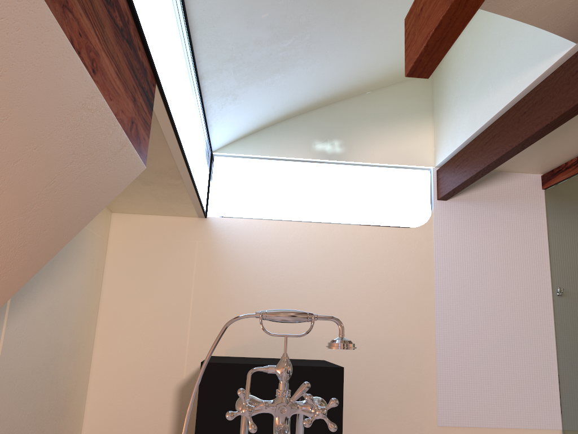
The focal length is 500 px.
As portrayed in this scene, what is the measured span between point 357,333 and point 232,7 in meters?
2.71

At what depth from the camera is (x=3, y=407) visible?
8.50ft

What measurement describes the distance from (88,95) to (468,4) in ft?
4.08

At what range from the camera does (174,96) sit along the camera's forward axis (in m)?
2.65

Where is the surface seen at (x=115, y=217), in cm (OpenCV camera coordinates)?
(-148, -17, 428)

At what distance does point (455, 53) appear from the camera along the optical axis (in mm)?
4362

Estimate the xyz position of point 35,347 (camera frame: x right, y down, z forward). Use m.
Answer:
(-1.48, 0.65, 2.93)

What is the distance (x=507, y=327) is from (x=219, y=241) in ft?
8.57

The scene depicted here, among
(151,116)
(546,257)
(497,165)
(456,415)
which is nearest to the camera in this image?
(151,116)

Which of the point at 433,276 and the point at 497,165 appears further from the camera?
the point at 433,276

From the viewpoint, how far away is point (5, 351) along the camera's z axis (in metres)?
2.56

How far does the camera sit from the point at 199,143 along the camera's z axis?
388 cm

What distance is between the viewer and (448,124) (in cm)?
439

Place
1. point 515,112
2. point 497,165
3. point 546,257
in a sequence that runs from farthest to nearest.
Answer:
point 546,257 > point 497,165 > point 515,112

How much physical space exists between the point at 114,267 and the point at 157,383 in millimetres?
1022

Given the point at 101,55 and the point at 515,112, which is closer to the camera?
the point at 101,55

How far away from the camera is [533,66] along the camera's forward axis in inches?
121

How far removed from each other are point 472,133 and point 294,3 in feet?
5.75

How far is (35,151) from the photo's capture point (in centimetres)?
125

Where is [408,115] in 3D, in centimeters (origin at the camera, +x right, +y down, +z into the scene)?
(114, -116, 476)

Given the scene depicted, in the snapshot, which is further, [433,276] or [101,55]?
[433,276]

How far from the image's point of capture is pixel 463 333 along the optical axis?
4.31 metres

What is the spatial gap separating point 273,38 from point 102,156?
2.02 meters
